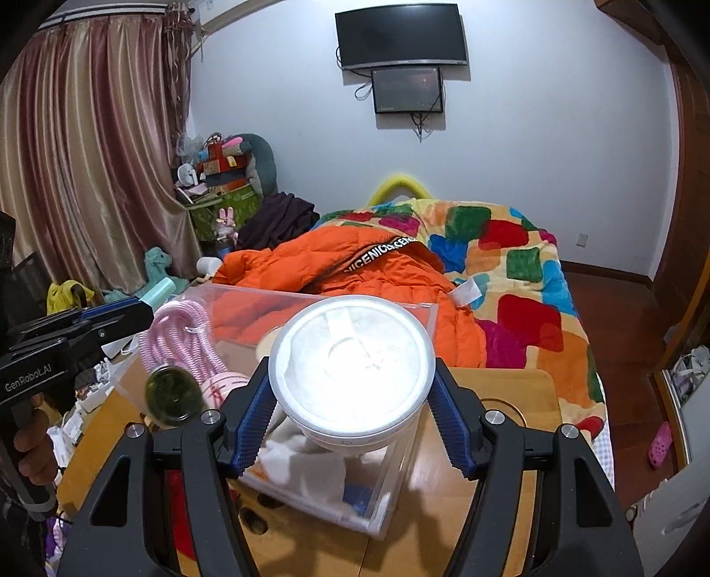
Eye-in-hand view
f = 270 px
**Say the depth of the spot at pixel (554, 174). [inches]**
48.1 in

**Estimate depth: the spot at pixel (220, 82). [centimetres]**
143.1 cm

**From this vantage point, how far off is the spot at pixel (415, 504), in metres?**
0.152 m

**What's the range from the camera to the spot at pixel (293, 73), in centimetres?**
132.9 cm

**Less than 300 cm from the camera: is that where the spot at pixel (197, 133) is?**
yep

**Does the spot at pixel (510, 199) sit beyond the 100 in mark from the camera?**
nope

